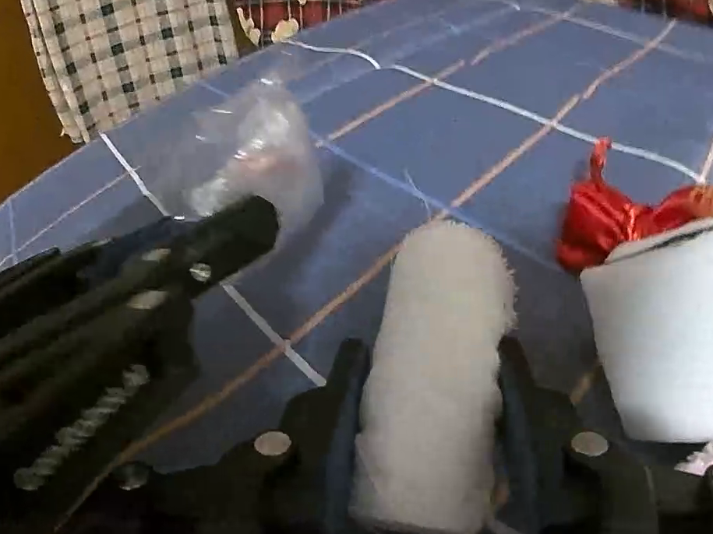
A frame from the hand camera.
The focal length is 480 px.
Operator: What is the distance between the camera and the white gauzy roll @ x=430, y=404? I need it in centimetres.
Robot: 9.4 centimetres
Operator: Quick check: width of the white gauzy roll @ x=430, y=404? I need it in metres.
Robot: 0.028 metres
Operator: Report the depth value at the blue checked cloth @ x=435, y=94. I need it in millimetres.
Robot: 289 millimetres
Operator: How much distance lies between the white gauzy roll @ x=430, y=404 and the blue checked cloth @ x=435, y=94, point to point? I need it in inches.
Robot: 9.0 inches
